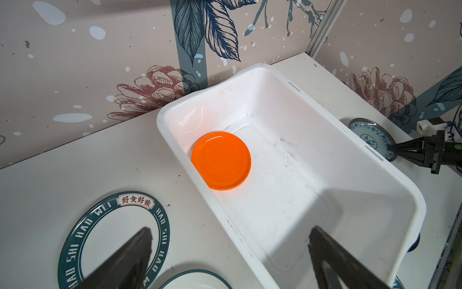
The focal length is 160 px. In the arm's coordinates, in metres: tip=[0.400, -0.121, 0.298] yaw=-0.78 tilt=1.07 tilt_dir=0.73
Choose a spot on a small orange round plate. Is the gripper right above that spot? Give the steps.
Small orange round plate: pixel (220, 159)
Where the gripper would land: (212, 252)
Gap right in the picture ≈ 0.012 m
Gap up in the picture ≈ 0.190 m
Picture right, in the arm's axes = (cos(yaw), sin(yaw)) = (cos(-0.78), sin(-0.78)) = (0.711, -0.703)
Picture up, in the arm's axes = (-sin(yaw), cos(yaw)) = (0.703, 0.711)
Move = gap right · picture right + gap up · picture up = 0.012 · (0.711, -0.703) + 0.190 · (0.703, 0.711) = (0.142, 0.127) m
Target = tip + move = (0.400, -0.121) + (0.142, 0.127) = (0.542, 0.006) m
Length of the move = √(0.142² + 0.127²) = 0.191 m
Lined up (within 0.02 m)? 0.191 ≥ 0.02, so no
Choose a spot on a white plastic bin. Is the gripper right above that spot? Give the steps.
White plastic bin: pixel (320, 179)
Where the gripper would land: (212, 252)
Gap right in the picture ≈ 0.274 m
Gap up in the picture ≈ 0.150 m
Picture right, in the arm's axes = (cos(yaw), sin(yaw)) = (cos(-0.78), sin(-0.78)) = (0.711, -0.703)
Picture up, in the arm's axes = (-sin(yaw), cos(yaw)) = (0.703, 0.711)
Move = gap right · picture right + gap up · picture up = 0.274 · (0.711, -0.703) + 0.150 · (0.703, 0.711) = (0.300, -0.086) m
Target = tip + move = (0.400, -0.121) + (0.300, -0.086) = (0.700, -0.207) m
Length of the move = √(0.300² + (-0.086)²) = 0.312 m
Lined up (within 0.02 m)? 0.312 ≥ 0.02, so no
